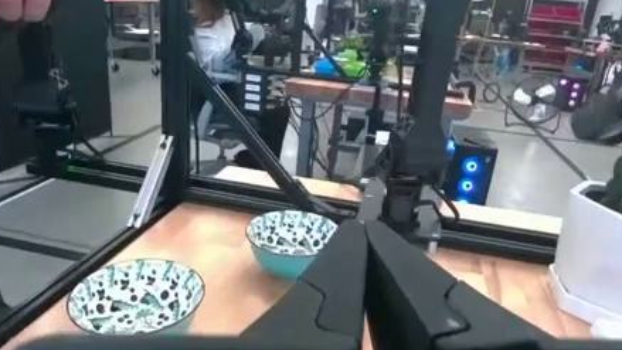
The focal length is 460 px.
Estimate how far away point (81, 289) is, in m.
0.46
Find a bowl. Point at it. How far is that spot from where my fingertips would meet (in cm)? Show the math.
Where the fingertips would meet: at (363, 256), depth ≈ 10.9 cm
Bowl: at (138, 298), depth ≈ 50.8 cm
Forward = object depth − fingertip depth = 50.8 − 10.9 = 39.9 cm
Right of the fingertips ≈ -21.0 cm
Down from the fingertips ≈ 11.5 cm
Distance = √(forward² + right² + down²) = √(39.9² + (-21.0)² + 11.5²) = 46.5 cm
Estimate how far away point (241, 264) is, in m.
0.66
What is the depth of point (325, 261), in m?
0.08
